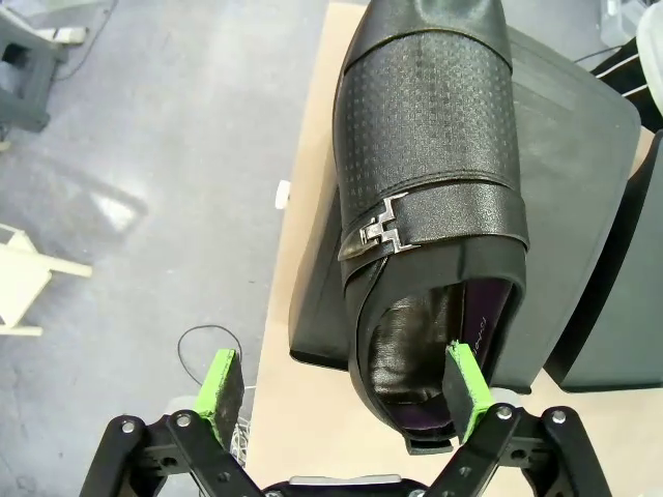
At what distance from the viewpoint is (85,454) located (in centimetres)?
117.5

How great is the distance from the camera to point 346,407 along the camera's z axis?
0.332m

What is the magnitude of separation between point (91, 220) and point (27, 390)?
85.6cm

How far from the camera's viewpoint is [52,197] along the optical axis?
1.063 meters

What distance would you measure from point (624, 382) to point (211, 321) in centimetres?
111.1

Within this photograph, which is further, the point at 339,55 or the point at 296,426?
the point at 296,426

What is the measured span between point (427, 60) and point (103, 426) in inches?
62.33

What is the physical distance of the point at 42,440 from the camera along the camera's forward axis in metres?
1.159

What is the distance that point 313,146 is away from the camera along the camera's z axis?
28.8 cm

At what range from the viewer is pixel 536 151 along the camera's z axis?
208 mm

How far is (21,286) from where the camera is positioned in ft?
2.991

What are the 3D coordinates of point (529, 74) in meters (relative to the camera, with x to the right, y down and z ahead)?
(0.122, -0.110, 0.190)

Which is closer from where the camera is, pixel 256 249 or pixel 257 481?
pixel 257 481

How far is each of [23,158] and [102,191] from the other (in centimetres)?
42.1

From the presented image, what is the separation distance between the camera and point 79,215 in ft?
3.550

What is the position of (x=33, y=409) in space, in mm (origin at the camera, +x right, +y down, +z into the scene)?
(-1293, 682, 1143)

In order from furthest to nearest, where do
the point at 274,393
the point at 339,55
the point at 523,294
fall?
1. the point at 274,393
2. the point at 339,55
3. the point at 523,294

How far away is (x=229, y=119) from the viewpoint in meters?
1.096

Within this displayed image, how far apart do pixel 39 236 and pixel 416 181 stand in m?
1.442

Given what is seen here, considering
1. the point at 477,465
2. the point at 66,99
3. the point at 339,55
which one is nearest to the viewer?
the point at 477,465

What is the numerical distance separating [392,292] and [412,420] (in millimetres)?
78

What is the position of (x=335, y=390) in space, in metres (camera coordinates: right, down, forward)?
(0.003, 0.127, 0.328)

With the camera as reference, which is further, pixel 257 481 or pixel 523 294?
pixel 257 481
